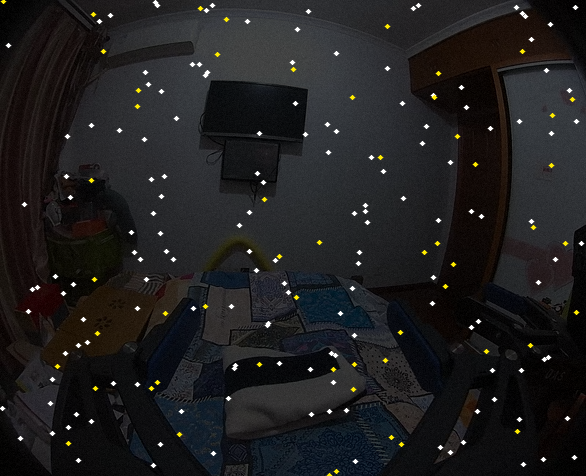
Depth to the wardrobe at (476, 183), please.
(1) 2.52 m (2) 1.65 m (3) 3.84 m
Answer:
2
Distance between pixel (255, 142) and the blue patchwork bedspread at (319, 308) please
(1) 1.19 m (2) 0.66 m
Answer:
1
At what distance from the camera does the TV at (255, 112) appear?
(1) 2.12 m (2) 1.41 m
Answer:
2
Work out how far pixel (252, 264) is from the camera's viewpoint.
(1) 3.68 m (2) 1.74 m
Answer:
2
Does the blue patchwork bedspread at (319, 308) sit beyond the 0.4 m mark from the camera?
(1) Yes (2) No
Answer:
1
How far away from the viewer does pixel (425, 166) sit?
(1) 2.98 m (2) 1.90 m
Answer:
2
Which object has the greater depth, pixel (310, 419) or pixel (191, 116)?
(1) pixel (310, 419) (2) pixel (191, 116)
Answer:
2
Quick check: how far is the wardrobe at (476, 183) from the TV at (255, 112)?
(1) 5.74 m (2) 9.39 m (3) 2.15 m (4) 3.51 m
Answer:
3
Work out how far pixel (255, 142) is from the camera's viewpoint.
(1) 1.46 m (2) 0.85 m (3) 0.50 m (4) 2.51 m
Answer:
1
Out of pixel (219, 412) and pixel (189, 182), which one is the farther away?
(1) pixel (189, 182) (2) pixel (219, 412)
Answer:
1
